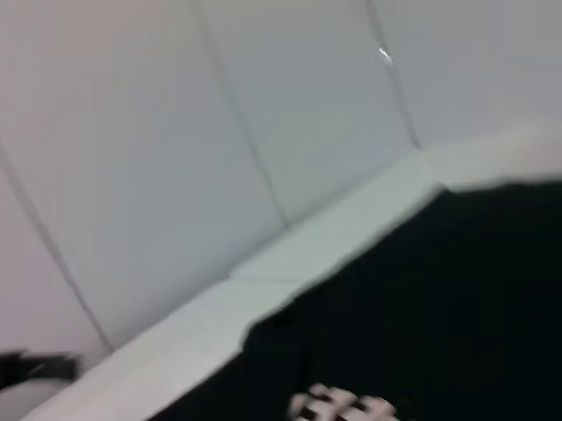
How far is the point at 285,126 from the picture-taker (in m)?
1.043

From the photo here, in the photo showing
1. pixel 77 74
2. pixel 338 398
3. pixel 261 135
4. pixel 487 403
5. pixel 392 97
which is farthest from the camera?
pixel 392 97

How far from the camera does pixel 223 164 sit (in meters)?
0.976

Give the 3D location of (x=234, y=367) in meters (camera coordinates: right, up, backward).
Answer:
(-0.057, -0.169, -0.582)

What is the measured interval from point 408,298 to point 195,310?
1.251 ft

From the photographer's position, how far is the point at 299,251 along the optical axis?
879 mm

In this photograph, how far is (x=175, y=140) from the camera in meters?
0.927

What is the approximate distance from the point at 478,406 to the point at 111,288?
0.647 meters

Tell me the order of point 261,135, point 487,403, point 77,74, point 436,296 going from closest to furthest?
1. point 487,403
2. point 436,296
3. point 77,74
4. point 261,135

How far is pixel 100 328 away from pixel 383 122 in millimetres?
709

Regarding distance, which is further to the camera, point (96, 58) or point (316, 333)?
point (96, 58)

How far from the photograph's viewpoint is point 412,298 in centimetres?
55.8

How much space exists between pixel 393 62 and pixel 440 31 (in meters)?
0.134

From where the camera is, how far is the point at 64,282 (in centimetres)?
83.1

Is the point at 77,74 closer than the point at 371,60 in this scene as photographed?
Yes

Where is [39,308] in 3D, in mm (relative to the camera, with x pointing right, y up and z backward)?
(-372, -145, -810)

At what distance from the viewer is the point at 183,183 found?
3.067ft

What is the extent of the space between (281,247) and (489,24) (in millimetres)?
550

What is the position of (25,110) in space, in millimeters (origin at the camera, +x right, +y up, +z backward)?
(-391, 153, -809)

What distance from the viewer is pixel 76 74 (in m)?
0.845

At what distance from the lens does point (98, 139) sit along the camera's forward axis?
0.861 m

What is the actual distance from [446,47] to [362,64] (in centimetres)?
17.4

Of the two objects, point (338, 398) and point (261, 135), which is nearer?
point (338, 398)
